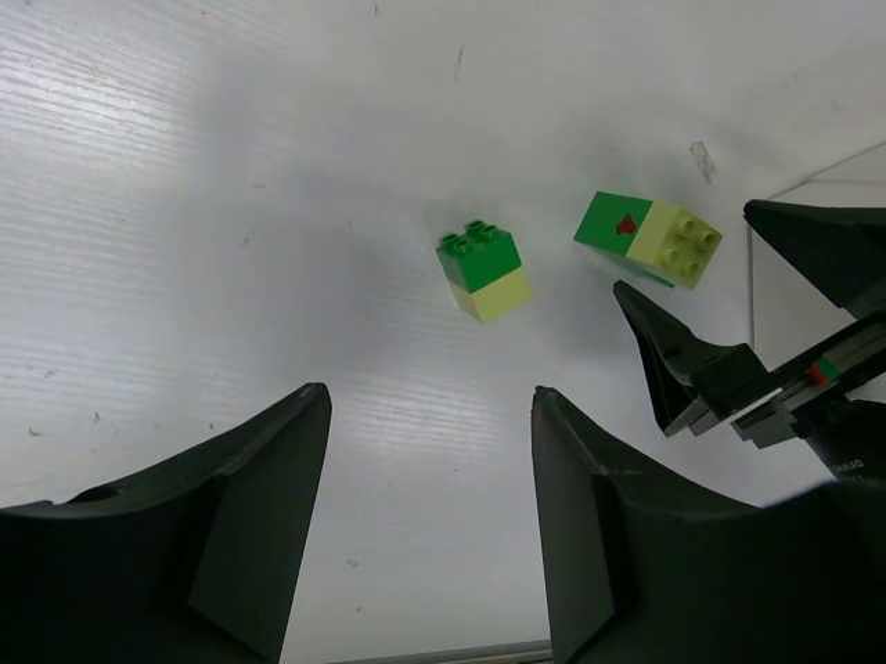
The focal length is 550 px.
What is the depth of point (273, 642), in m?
0.105
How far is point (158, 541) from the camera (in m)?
0.065
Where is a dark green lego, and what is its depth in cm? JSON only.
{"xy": [478, 256], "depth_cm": 26.9}
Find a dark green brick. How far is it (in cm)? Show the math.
Location: (604, 228)
Edges: (599, 248), (624, 197)
Apparent span = sqrt((624 - 599)**2 + (248 - 197)**2) = 57 px
Actual span ~ 3.0 cm
Depth = focal length * actual span / apparent span = 550 * 3.0 / 57 = 28.9 cm
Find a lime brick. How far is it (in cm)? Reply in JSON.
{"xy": [508, 291], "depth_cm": 28.2}
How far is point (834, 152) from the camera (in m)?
0.379
